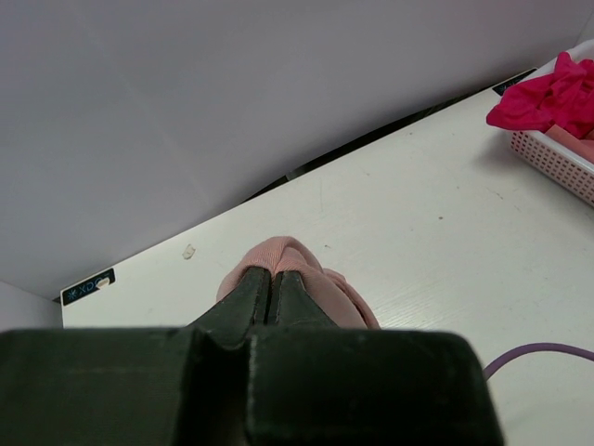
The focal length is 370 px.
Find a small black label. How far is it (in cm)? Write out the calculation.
Position in the image: (87, 287)
Edges: (61, 299), (114, 274)
Apparent size = √((114 - 61)² + (299 - 274)²) = 59 px
True size ≈ 11.5 cm
Distance from the camera = focal length × true size / apparent size = 370 × 11.5 / 59 = 72.1 cm
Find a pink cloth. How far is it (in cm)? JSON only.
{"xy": [277, 255], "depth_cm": 14.4}
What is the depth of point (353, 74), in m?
0.64
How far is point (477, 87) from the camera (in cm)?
77.4
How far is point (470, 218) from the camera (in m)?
0.63
